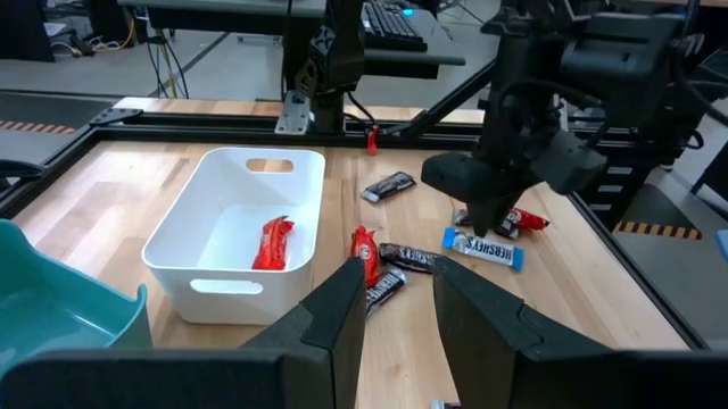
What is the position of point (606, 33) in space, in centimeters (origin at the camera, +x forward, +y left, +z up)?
(26.7, -17.5, 12.8)

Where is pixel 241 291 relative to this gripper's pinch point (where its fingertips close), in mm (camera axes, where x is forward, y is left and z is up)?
(191, 113, -49)

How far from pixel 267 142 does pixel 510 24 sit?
0.412 m

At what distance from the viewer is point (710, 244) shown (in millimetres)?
1773

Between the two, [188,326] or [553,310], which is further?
[553,310]

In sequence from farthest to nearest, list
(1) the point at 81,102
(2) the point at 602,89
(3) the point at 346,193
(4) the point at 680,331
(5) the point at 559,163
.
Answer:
(1) the point at 81,102 > (3) the point at 346,193 > (4) the point at 680,331 > (5) the point at 559,163 > (2) the point at 602,89

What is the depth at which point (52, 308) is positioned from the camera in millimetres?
332

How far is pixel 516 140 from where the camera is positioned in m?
0.334

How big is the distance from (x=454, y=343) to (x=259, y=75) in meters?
3.483

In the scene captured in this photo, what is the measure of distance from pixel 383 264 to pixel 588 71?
0.256 metres

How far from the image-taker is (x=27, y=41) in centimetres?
307.0

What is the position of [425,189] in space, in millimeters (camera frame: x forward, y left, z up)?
(534, -85, 27)

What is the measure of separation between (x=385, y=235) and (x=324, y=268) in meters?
0.088

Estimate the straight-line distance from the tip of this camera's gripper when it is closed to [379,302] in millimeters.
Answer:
262

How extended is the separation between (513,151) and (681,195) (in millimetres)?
2439

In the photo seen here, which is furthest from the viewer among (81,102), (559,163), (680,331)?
(81,102)

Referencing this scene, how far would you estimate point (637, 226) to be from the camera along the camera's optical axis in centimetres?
183.5

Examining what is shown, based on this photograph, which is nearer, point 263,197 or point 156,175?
point 263,197

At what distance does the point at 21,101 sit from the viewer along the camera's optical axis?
2605mm

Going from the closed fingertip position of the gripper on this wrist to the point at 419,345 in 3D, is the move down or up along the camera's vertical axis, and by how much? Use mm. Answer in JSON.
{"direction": "down", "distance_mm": 106}

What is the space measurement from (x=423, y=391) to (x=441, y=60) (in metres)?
0.774

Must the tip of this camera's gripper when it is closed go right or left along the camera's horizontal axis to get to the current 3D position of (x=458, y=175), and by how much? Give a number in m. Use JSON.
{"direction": "right", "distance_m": 0.069}

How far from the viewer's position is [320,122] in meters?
0.606

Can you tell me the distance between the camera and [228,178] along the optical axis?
444 mm

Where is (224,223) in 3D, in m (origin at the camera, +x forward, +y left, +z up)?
(0.438, 0.170, -0.018)

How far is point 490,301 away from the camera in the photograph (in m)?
0.075

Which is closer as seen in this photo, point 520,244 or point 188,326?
point 188,326
